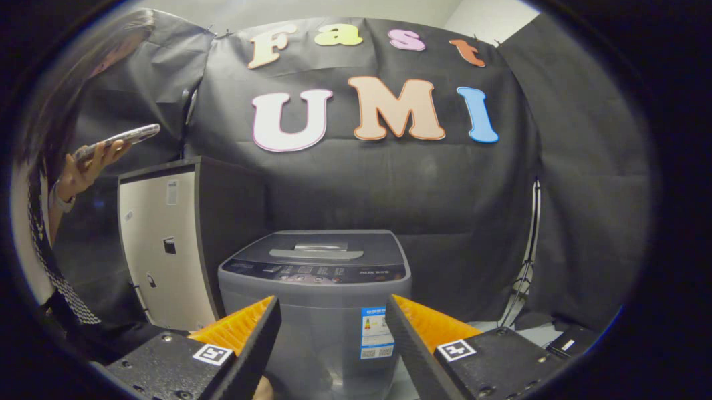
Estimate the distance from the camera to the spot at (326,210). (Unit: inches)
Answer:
26.6 in.
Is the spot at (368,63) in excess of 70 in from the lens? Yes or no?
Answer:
No.
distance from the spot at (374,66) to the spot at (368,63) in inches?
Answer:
1.2 in.
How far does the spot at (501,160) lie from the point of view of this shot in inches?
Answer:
28.7 in.
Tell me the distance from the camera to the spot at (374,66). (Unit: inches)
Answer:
27.9 in.
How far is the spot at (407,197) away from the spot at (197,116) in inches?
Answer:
35.1 in.
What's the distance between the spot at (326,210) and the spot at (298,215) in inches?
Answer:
3.6 in.
